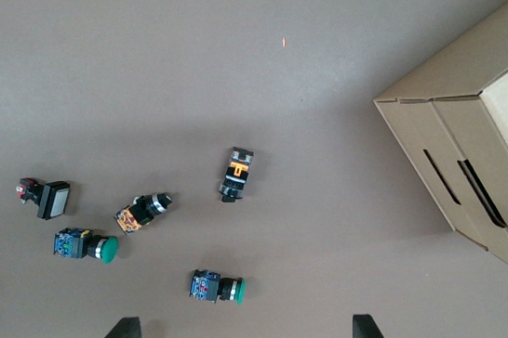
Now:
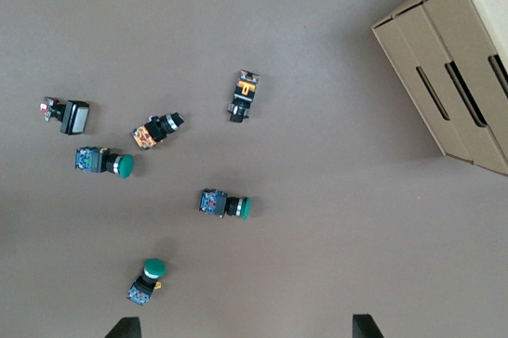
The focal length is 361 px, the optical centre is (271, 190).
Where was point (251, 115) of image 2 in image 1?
[245, 194]
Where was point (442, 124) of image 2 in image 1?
[452, 206]
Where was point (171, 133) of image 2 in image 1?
[158, 214]
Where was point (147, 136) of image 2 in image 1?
[132, 219]
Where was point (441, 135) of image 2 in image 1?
[451, 213]
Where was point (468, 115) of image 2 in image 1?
[484, 212]
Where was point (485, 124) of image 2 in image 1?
[504, 225]
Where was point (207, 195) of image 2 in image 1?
[197, 280]
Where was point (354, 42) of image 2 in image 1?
[355, 115]
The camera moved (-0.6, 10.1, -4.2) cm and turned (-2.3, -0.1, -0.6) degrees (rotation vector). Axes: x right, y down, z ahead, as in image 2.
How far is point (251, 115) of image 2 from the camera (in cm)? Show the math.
Match in image 1: (245, 194)
Lens distortion: small
With the camera's turn undone = (245, 194) rotated by (2.3, 0.1, 0.6) degrees = (246, 179)
Disparity in y = 179 - 115 = 64 px
Pixels from centre = 179 - 190 = -11 px
Depth = (focal length * move down - pixels from centre * move ahead) / disparity = (361 * 10.1 - (-11) * (-4.2)) / 64 = (3646.1 - 46.2) / 64 = 3599.9 / 64 = 56.2 cm
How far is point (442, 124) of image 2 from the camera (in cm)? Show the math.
Match in image 1: (452, 206)
Lens distortion: small
With the camera's turn undone = (452, 206) rotated by (2.3, 0.1, 0.6) degrees = (452, 193)
Disparity in y = 193 - 124 = 69 px
Pixels from centre = 193 - 190 = 3 px
Depth = (focal length * move down - pixels from centre * move ahead) / disparity = (361 * 10.1 - 3 * (-4.2)) / 69 = (3646.1 - (-12.6)) / 69 = 3658.7 / 69 = 53.0 cm
